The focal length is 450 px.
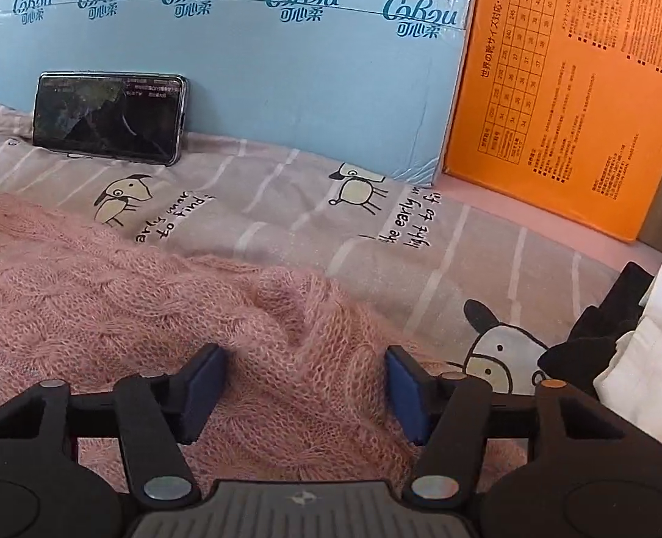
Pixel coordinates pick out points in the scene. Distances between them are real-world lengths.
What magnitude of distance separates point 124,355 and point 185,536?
0.354 ft

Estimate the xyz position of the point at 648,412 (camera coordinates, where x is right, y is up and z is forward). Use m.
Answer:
(0.119, -0.055, 0.134)

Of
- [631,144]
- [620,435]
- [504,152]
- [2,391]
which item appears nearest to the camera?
[620,435]

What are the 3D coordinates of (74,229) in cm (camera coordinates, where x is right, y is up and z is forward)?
(-13.2, 2.0, 20.8)

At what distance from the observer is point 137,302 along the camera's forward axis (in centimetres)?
15.3

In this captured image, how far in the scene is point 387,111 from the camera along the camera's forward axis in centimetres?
34.1

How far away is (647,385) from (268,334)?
141mm

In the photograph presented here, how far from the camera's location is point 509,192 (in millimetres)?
392

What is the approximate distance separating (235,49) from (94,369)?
0.915ft

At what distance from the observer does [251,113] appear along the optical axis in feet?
1.158

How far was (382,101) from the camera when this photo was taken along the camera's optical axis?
13.22 inches

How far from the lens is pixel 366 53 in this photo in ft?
1.033

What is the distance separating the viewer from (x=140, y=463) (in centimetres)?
6.2

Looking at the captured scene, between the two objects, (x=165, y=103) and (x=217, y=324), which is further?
(x=165, y=103)

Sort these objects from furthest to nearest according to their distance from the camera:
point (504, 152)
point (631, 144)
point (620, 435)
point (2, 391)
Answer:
point (504, 152)
point (631, 144)
point (2, 391)
point (620, 435)

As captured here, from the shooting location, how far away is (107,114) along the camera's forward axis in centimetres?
34.5

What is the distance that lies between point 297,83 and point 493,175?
0.194 metres

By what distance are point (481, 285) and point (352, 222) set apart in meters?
0.097

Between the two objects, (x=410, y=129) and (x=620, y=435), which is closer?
(x=620, y=435)

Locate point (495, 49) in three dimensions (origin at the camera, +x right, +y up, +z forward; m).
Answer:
(0.143, 0.184, 0.337)

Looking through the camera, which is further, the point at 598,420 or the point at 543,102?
the point at 543,102

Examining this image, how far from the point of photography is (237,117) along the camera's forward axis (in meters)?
0.357

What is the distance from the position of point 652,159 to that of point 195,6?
0.399 metres
